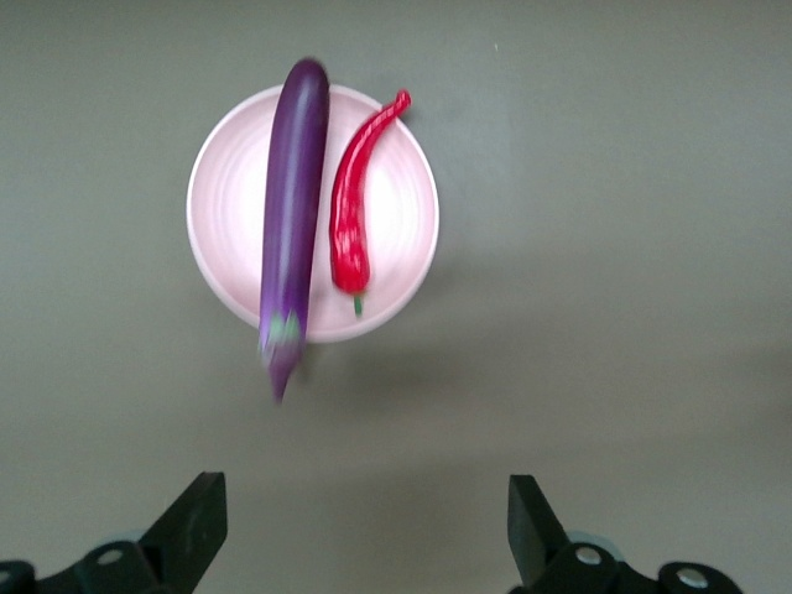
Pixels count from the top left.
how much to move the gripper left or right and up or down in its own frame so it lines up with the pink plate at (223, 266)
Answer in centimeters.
Move the gripper 13.3cm to the left and 7.1cm up.
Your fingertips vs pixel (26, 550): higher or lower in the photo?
The fingertips are higher in the photo.
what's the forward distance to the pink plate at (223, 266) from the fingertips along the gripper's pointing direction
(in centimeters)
The pink plate at (223, 266): 23.1cm.
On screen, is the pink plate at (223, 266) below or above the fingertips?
The pink plate at (223, 266) appears above the fingertips in the picture.
